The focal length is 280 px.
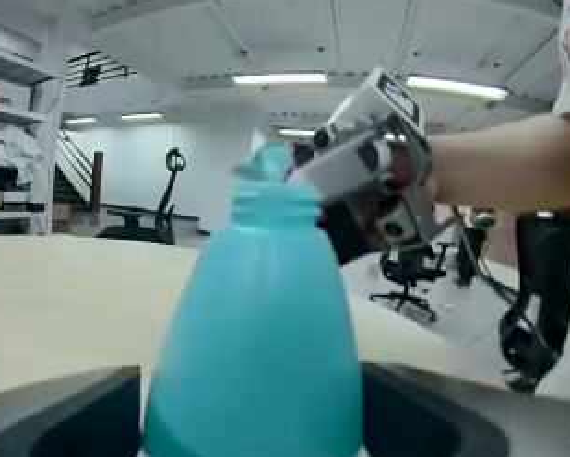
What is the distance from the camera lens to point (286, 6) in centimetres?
236.6

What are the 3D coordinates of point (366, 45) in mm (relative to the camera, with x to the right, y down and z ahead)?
(1013, -2172, 2963)

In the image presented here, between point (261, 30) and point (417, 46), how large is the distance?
1.825m

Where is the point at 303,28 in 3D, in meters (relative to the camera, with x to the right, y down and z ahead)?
(0.260, -2.241, 2.754)

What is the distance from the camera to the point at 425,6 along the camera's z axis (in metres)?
2.107

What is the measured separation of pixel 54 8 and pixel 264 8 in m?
2.222

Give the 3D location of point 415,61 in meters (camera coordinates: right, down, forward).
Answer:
(1.716, -2.111, 3.153)

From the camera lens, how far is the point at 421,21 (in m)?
2.335

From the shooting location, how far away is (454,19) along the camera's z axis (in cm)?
218.5

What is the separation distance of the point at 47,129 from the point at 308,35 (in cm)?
296.7

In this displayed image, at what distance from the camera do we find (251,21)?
2.644 m

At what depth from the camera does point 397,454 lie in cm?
10.5

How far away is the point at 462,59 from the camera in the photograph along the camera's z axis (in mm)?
2872

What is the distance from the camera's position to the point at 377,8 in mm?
2261

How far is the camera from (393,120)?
0.713 feet
